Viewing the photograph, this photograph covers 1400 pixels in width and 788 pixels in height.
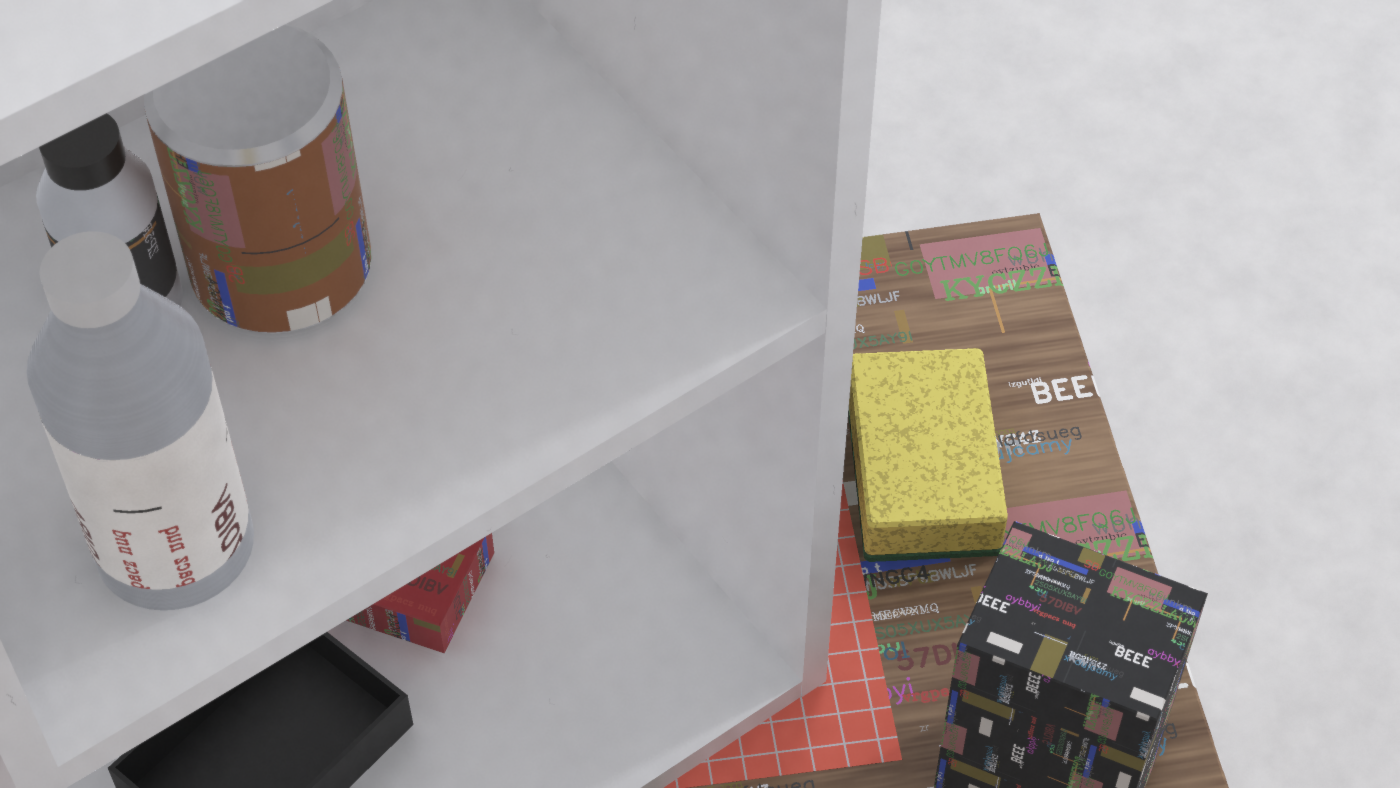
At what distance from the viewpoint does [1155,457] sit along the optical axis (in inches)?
95.93

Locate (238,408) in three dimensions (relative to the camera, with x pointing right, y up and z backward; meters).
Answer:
(-0.181, -0.006, -0.980)

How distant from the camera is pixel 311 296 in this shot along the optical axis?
3.228 feet

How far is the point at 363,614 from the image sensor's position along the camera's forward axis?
1264mm

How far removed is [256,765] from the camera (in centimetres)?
122.6

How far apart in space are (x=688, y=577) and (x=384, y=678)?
0.170 meters

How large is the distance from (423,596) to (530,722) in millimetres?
83

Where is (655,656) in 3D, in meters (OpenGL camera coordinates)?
(-0.023, -0.133, -1.265)

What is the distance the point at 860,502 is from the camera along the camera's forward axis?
4.339 feet

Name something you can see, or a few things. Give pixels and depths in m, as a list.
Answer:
- bottle [137, 429]: 0.835 m
- sponge [925, 456]: 1.312 m

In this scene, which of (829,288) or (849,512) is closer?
(829,288)

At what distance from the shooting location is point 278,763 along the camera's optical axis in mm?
1226

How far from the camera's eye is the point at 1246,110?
2703 mm

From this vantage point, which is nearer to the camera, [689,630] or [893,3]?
[689,630]

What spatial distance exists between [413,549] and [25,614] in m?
0.145

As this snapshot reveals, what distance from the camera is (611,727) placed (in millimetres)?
1241

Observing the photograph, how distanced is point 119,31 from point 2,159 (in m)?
0.047

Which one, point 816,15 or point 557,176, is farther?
point 557,176
